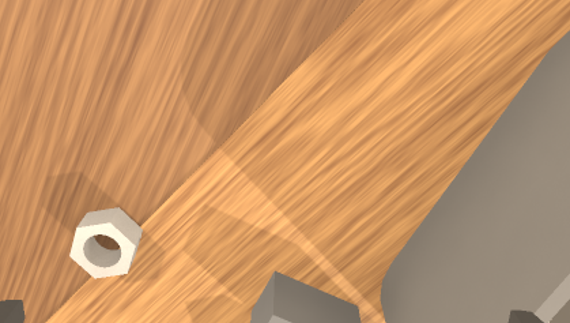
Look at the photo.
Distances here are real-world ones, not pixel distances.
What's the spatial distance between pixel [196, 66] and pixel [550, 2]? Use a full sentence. The Euclidean distance from pixel [196, 66] to pixel [550, 2] measures 5.4 in.
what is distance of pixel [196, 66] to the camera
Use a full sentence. From where the picture was taken, pixel [196, 66] is about 8.8 in away.
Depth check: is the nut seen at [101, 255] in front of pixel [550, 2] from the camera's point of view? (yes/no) No.
